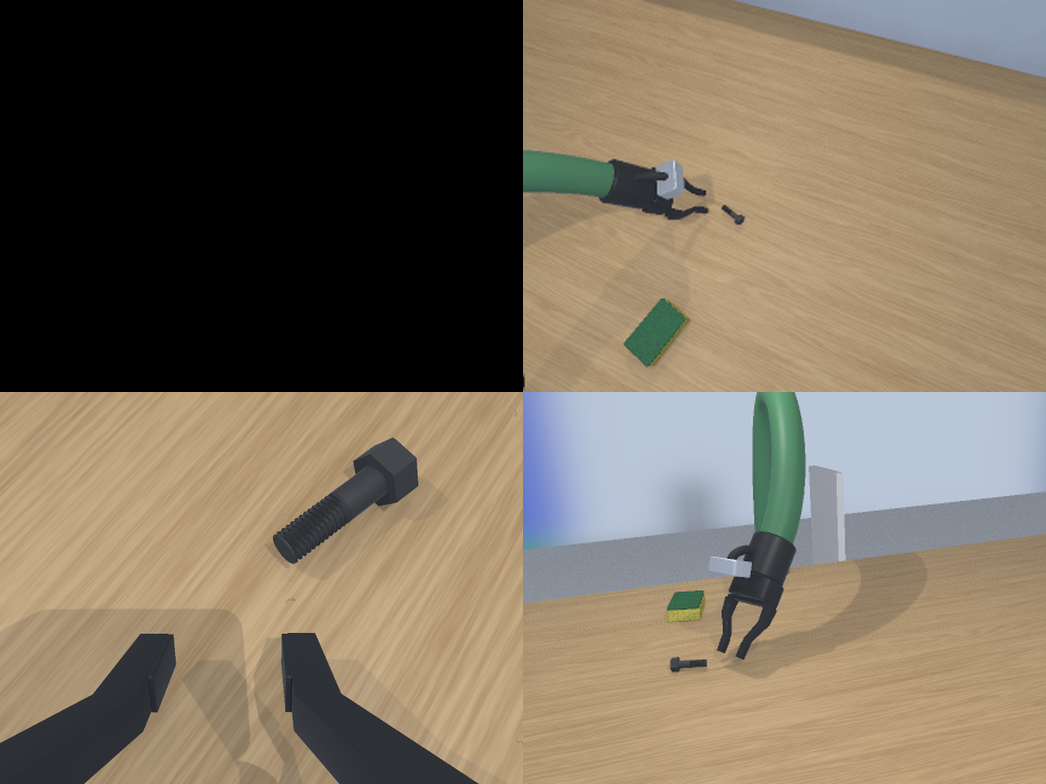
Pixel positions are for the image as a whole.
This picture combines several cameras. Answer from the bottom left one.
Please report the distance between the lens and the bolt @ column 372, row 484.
0.133 m
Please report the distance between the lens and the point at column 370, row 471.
0.135 m
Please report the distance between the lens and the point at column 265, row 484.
0.151 m
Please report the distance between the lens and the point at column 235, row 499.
0.149 m
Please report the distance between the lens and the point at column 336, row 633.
0.132 m
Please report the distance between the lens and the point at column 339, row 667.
0.128 m
